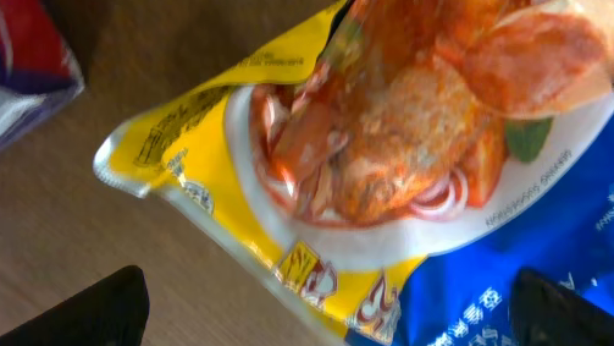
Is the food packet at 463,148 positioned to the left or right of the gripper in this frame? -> right
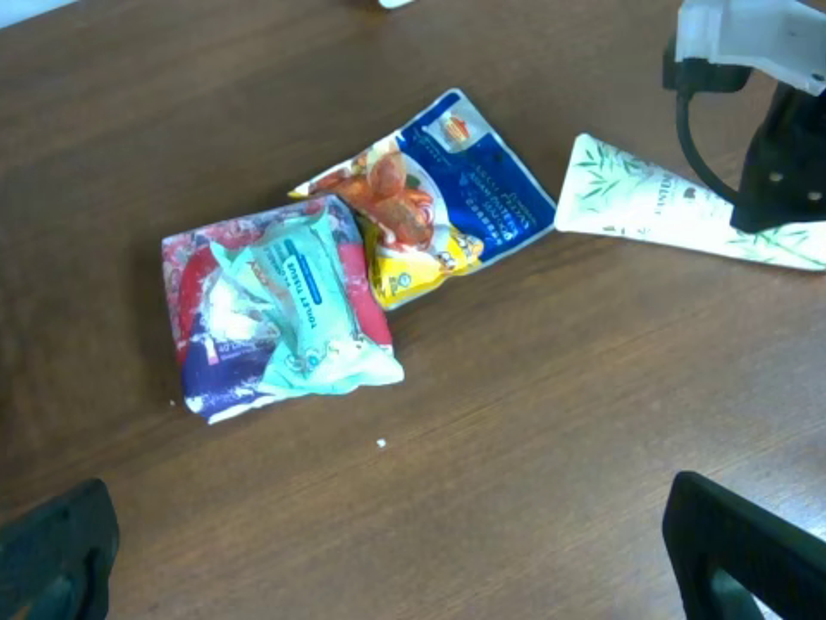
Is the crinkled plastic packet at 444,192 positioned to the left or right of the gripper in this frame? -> right
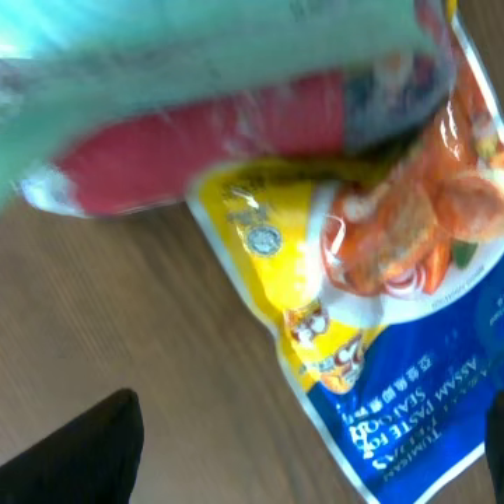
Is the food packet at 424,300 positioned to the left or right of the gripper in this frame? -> right
